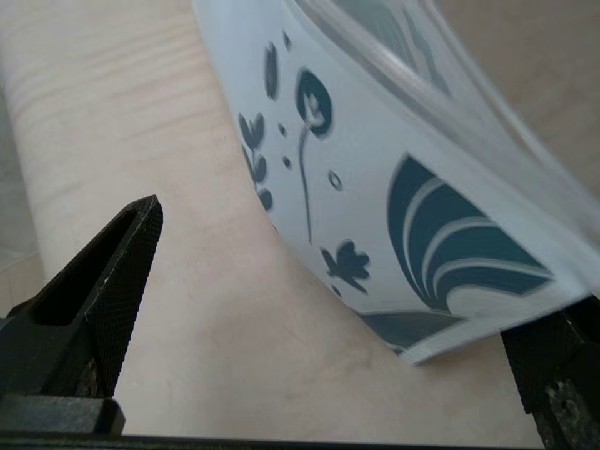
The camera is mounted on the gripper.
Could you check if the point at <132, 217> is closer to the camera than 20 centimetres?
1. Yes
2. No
1. Yes

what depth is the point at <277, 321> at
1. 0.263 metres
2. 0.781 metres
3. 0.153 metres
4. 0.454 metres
3. 0.153 metres

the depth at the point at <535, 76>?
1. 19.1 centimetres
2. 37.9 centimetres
1. 19.1 centimetres

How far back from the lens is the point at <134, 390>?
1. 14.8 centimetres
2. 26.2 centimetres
1. 14.8 centimetres

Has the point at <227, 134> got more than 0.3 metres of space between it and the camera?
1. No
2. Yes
1. No

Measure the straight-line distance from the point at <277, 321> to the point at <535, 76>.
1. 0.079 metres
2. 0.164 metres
2. 0.164 metres

